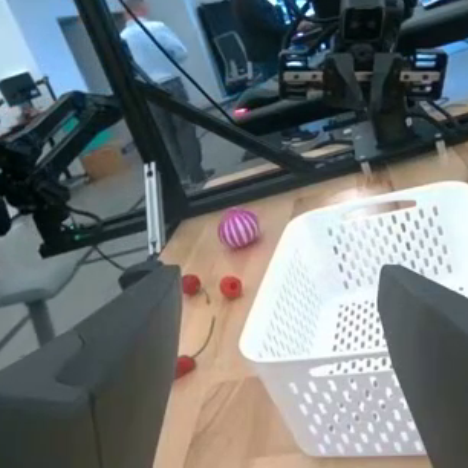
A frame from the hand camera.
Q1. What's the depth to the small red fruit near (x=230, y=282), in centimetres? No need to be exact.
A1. 52 centimetres.

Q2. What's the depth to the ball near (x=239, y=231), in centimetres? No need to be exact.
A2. 63 centimetres.

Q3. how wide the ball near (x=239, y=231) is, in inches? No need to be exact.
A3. 2 inches.

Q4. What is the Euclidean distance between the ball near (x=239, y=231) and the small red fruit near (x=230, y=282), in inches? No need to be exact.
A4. 5 inches.

